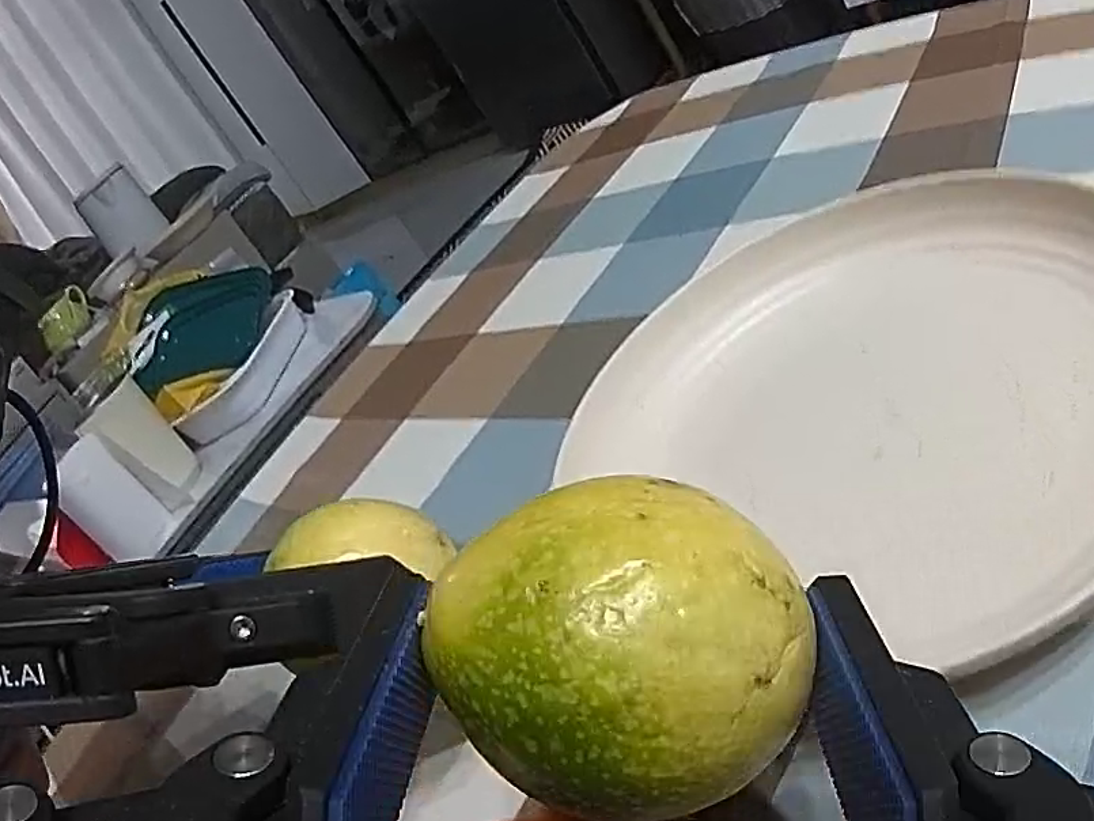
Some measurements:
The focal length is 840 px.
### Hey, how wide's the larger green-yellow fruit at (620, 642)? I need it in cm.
4.5

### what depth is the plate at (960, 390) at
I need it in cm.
22.7

